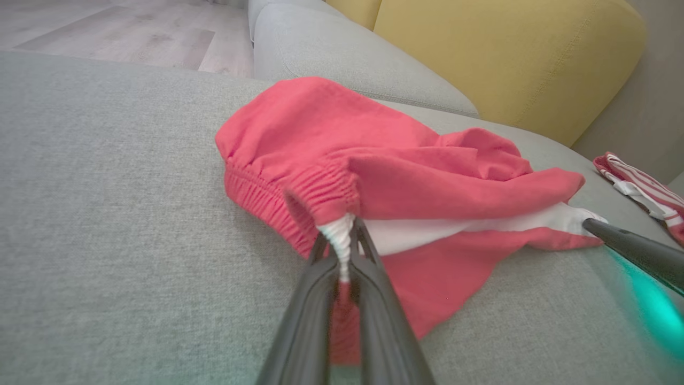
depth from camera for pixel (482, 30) 76.1 cm
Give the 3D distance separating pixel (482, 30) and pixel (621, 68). 37.0 cm
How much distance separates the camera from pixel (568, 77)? 60.9 cm
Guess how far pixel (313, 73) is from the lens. 54.2 cm
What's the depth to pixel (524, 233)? 18.6 cm
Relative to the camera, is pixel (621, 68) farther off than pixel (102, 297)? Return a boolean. true
